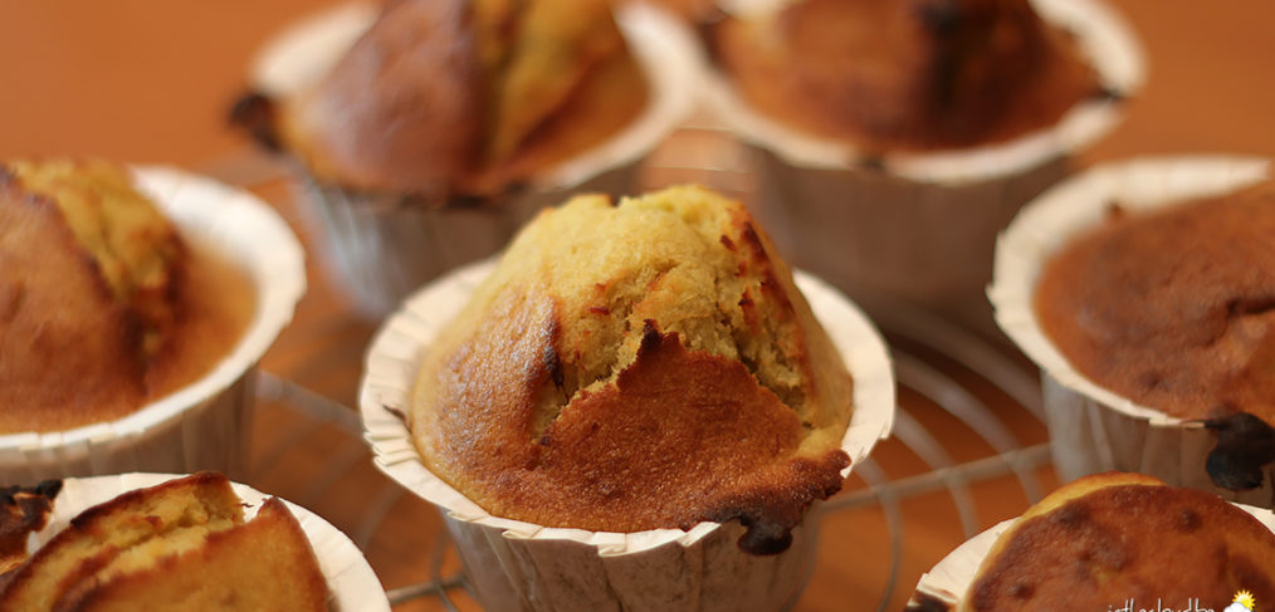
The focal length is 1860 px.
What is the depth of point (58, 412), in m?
0.26
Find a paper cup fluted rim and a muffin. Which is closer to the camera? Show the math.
Paper cup fluted rim: pixel (454, 294), depth: about 27.2 cm
Muffin: pixel (634, 371), depth: about 23.7 cm
Compare the depths: 23.7 < 27.2
Closer to the camera: muffin
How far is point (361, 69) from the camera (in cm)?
32.2
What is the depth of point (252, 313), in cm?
28.1
